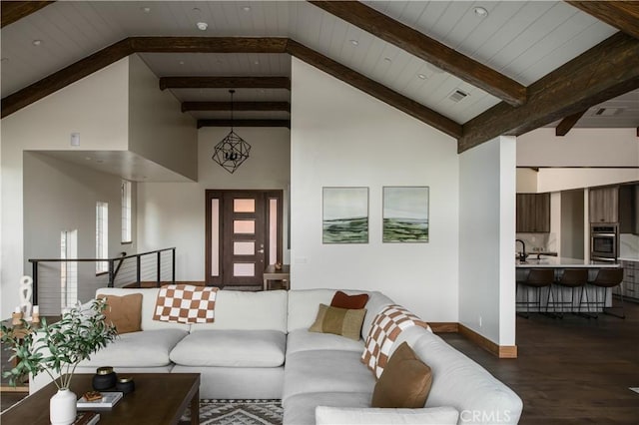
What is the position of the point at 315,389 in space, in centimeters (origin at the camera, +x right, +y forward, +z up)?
(-3, 263, -107)

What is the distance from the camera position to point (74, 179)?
6832 mm

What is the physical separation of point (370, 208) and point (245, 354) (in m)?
3.14

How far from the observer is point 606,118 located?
6895 millimetres

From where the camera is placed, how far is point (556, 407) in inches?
138

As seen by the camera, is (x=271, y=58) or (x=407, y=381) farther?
(x=271, y=58)

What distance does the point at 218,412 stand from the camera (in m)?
3.28

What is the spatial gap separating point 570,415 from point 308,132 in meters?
4.33

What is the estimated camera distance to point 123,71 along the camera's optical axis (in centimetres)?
561

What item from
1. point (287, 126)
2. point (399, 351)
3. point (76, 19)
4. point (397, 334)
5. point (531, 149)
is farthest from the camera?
point (287, 126)

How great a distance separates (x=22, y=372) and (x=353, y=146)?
472 centimetres

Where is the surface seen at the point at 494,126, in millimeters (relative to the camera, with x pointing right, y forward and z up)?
(1981, 4926, 976)

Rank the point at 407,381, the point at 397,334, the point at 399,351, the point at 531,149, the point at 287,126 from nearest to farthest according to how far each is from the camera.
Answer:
the point at 407,381
the point at 399,351
the point at 397,334
the point at 531,149
the point at 287,126

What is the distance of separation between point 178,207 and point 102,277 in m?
2.51

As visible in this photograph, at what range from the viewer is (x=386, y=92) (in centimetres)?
591

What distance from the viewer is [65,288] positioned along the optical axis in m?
6.71

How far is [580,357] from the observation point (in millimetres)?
4805

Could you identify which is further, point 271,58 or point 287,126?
point 287,126

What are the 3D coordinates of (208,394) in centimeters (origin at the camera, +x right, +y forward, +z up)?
(-90, 351, -147)

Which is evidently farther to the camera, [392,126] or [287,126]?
[287,126]

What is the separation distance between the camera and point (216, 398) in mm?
3518

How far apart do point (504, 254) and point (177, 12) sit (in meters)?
4.50

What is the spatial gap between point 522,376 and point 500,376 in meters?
0.21
